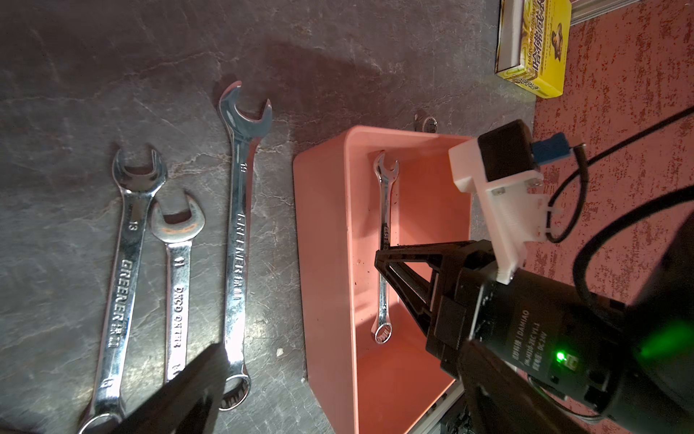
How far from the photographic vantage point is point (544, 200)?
15.2cm

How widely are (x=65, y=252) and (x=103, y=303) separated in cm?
3.3

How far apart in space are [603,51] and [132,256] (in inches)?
34.06

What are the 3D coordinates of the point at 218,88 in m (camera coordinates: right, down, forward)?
(-0.087, -0.082, 0.169)

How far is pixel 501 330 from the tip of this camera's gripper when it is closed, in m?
0.109

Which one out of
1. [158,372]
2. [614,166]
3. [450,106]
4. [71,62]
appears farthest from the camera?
[614,166]

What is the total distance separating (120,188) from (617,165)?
815 millimetres

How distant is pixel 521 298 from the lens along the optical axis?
14.5cm

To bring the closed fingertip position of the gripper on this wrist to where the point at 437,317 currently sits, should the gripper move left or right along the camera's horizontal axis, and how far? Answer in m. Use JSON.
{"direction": "right", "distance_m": 0.061}

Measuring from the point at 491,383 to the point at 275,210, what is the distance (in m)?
0.172

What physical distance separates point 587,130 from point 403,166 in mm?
575

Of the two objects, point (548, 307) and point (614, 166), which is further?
point (614, 166)

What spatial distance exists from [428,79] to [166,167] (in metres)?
0.305

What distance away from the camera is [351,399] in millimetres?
170

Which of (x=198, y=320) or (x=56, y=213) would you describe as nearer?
(x=56, y=213)

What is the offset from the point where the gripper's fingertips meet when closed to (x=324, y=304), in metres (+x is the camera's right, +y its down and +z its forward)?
(-0.016, 0.014, 0.093)

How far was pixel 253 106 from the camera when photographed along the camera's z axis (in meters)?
0.185

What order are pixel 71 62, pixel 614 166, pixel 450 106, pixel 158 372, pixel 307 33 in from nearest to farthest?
1. pixel 71 62
2. pixel 158 372
3. pixel 307 33
4. pixel 450 106
5. pixel 614 166

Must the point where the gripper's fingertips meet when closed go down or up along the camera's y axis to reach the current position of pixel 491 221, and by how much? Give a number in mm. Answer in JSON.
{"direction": "up", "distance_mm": 46}

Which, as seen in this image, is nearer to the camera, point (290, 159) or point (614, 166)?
point (290, 159)

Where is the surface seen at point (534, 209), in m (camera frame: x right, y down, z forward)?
(0.120, -0.003, 0.153)

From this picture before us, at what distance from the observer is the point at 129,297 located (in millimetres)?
149

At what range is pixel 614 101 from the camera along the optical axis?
0.521m

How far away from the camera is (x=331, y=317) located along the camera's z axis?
179mm

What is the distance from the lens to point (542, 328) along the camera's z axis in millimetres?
135

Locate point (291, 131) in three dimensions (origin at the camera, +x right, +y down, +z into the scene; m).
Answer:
(-0.045, -0.066, 0.205)

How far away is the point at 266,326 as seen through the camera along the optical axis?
209mm
